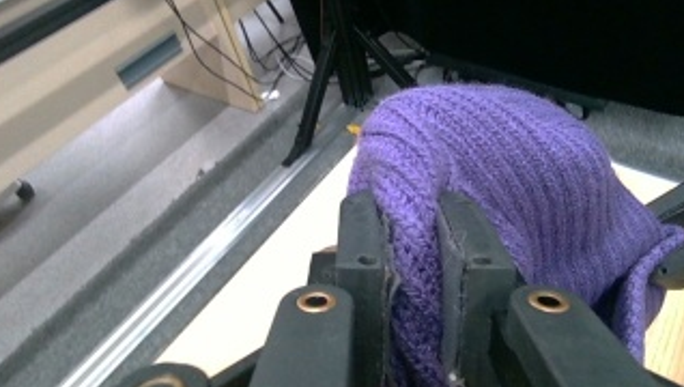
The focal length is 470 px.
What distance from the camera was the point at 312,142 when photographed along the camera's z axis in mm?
1693

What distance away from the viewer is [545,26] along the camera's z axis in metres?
1.377

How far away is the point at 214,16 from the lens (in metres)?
1.571

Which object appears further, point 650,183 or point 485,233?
point 650,183

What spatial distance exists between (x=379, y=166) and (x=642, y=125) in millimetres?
1563

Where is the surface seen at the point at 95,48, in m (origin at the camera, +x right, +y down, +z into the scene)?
(-0.648, -0.382, 1.253)

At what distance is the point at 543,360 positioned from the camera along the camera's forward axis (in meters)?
0.059

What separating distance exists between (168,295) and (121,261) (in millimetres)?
220

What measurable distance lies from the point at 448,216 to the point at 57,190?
6.172ft

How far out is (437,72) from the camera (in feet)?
6.027

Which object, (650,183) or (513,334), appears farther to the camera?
(650,183)

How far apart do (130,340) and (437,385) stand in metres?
1.334

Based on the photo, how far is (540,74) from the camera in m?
1.518

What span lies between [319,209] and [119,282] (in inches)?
40.38

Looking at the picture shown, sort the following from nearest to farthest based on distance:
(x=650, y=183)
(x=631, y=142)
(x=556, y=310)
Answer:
1. (x=556, y=310)
2. (x=650, y=183)
3. (x=631, y=142)

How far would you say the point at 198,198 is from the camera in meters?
1.561

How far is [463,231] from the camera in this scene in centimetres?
8.8

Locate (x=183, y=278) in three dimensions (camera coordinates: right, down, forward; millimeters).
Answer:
(-454, 245, 1354)

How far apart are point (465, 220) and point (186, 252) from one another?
142.2 centimetres

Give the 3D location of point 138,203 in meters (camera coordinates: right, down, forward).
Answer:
(-0.677, 0.033, 1.578)

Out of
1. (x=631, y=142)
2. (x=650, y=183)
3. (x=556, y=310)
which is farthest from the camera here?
(x=631, y=142)

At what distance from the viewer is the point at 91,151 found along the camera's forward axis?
1.796m
